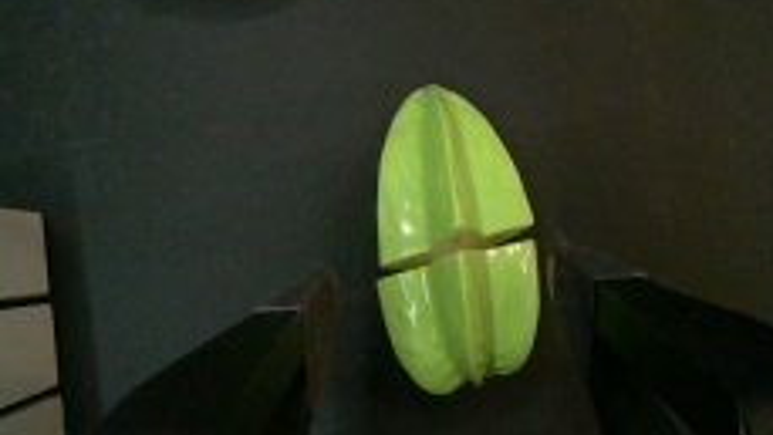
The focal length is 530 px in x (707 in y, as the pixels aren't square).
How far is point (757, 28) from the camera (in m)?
0.217
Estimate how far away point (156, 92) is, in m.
0.186
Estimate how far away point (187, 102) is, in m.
0.187
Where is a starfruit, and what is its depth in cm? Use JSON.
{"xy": [460, 305], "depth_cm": 15.6}
